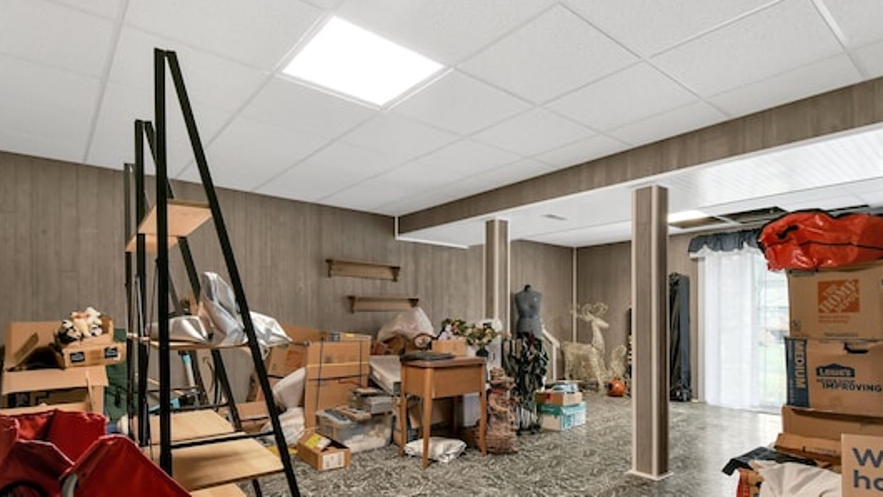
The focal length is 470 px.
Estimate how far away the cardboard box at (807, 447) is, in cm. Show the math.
Edges: (773, 445), (840, 454)
Actual size: about 34.8 cm
Size in the image = sqrt((840 - 773)^2 + (454 - 445)^2) = 68 px
Distance from the camera = focal length * actual size / size in the image = 470 * 34.8 / 68 = 240.5 cm
